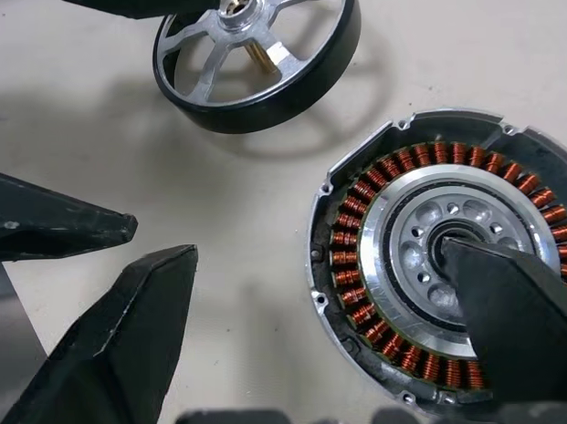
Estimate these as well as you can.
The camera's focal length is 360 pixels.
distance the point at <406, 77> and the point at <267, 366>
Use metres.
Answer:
0.136 m
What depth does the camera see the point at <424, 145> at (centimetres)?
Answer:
12.9 cm
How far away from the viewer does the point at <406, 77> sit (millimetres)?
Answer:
162 mm
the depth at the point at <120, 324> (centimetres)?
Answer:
6.2 cm
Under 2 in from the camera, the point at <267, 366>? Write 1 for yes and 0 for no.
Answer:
0
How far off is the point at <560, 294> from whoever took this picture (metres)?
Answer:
0.066 m
